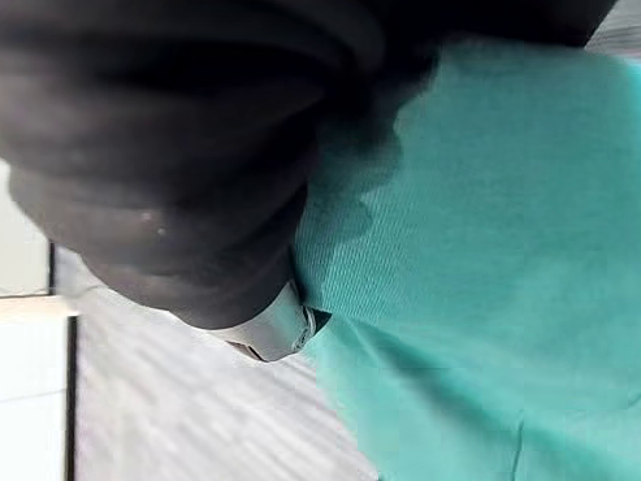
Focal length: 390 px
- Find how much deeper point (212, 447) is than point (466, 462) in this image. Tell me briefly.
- Just about 100.5 centimetres.
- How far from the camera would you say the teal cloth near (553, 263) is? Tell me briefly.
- The camera is 7.4 centimetres from the teal cloth near (553, 263).
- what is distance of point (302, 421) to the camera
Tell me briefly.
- About 86.2 centimetres.
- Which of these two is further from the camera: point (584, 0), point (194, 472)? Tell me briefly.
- Point (194, 472) lies farther out.
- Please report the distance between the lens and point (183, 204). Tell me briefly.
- Somewhere near 4.9 centimetres.
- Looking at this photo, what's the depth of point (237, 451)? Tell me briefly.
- About 103.4 centimetres from the camera.
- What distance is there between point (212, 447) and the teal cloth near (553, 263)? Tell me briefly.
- Around 123.6 centimetres.
